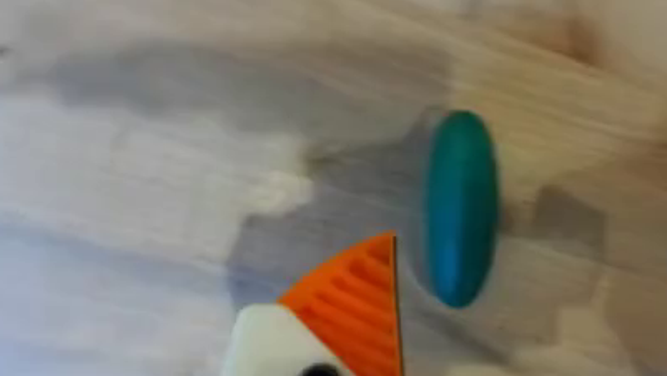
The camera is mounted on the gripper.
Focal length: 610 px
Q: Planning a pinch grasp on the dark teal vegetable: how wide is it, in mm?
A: roughly 32 mm
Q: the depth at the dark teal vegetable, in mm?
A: I'd say 263 mm.
